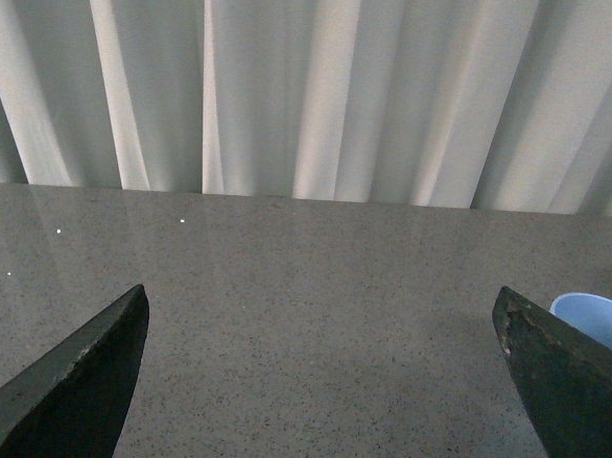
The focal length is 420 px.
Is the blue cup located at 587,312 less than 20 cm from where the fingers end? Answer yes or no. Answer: no
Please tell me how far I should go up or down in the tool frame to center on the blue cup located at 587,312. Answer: 18.2 cm down
